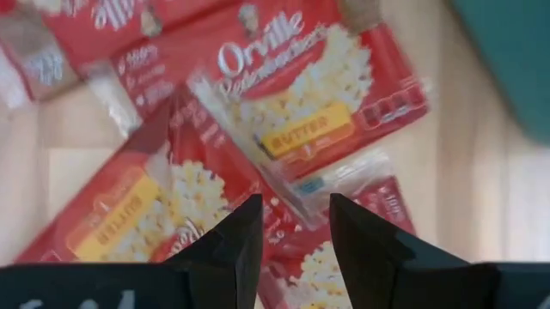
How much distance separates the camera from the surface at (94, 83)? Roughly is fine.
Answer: approx. 0.16 m
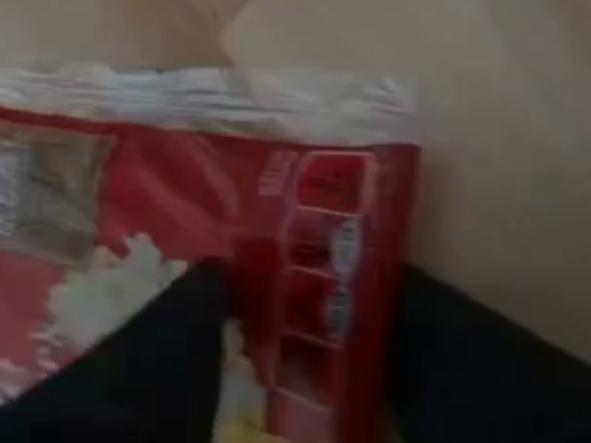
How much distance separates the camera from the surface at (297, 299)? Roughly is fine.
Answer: approx. 0.10 m
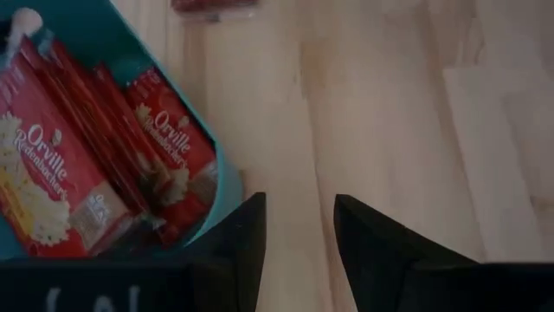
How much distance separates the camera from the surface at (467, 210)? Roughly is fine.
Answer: approx. 0.25 m
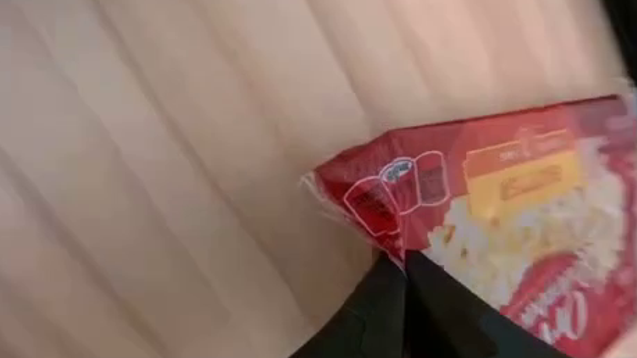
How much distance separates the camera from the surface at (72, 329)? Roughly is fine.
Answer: approx. 0.12 m
